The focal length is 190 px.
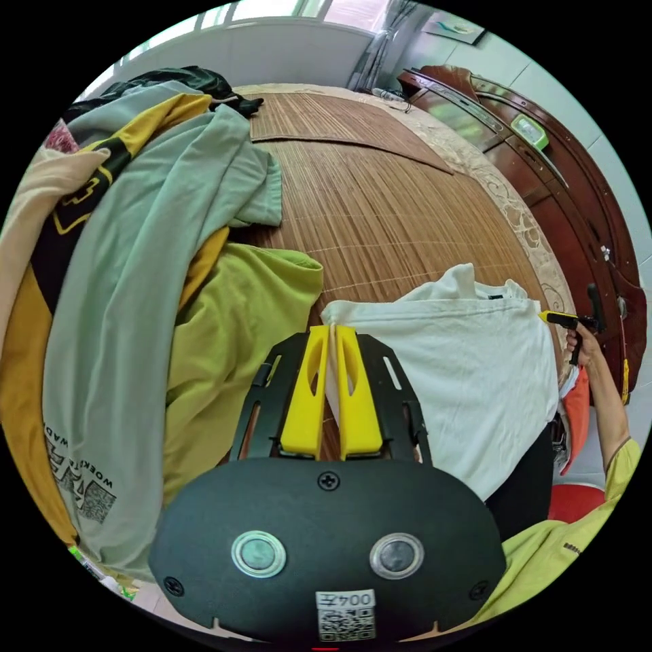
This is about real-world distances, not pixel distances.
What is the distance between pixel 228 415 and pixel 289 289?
0.162 meters

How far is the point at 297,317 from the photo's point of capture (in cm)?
23.1

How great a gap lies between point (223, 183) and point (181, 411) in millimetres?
284

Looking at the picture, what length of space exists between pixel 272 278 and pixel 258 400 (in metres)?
0.173

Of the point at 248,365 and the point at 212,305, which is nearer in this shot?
the point at 212,305

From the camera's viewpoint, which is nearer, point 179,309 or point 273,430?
point 273,430

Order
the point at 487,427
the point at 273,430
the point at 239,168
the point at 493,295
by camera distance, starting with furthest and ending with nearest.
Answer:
1. the point at 493,295
2. the point at 487,427
3. the point at 239,168
4. the point at 273,430

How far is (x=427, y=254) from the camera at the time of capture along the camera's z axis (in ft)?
1.147

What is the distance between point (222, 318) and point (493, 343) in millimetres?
492

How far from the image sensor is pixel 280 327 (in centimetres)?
22.0

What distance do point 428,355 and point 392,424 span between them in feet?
0.803

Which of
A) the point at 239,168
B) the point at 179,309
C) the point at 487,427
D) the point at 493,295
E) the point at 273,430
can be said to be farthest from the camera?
the point at 493,295

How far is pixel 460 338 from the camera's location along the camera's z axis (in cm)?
30.2

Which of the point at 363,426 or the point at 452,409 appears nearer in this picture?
the point at 363,426

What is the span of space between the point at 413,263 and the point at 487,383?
284mm

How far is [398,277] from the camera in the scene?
1.034ft

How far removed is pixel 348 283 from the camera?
11.39 inches

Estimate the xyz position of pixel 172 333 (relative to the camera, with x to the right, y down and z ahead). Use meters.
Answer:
(-0.145, 0.001, 0.141)

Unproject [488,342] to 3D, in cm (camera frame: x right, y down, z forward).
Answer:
(33.8, 2.3, 32.3)

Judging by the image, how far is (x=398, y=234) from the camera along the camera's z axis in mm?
344

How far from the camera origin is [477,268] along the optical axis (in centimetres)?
39.0

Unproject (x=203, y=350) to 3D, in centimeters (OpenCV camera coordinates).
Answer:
(-11.9, 1.7, 15.8)

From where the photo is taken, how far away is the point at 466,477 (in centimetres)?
24.1
